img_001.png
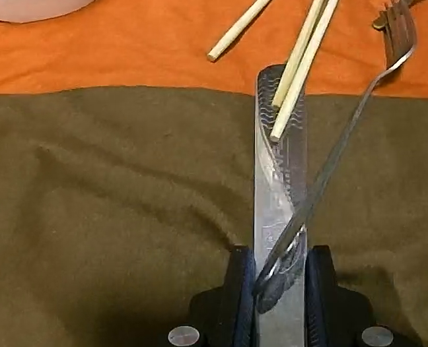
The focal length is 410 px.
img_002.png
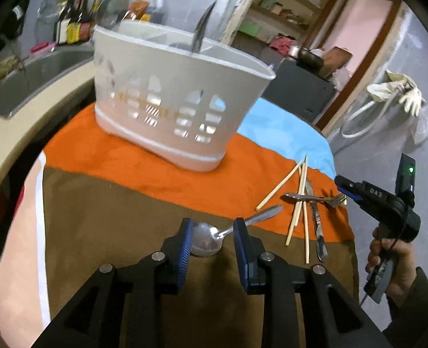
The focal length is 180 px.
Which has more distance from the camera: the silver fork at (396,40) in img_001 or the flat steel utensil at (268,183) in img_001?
the silver fork
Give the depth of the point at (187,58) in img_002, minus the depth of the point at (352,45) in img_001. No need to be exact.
-9 centimeters
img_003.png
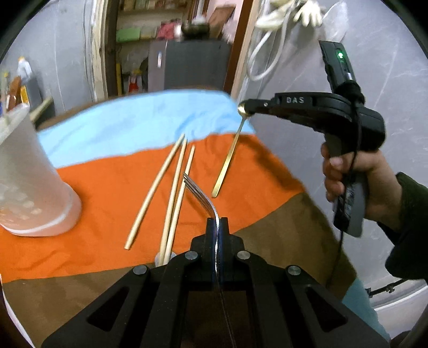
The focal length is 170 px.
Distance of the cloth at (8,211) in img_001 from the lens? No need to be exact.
14 centimeters
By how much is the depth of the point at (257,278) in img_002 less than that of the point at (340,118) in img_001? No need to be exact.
10 centimeters
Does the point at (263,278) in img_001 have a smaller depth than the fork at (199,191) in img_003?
yes
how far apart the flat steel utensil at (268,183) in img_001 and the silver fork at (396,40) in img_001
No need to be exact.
12 centimeters
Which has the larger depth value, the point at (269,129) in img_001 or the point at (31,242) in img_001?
the point at (269,129) in img_001
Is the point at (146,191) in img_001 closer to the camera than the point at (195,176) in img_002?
yes
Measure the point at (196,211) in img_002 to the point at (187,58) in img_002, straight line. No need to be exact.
14 centimeters
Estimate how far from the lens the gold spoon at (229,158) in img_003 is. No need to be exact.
23 centimeters
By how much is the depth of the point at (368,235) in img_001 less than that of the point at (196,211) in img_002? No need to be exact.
3 centimeters
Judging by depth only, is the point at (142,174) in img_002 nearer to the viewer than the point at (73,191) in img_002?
no
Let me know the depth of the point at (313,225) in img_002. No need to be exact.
22 centimeters
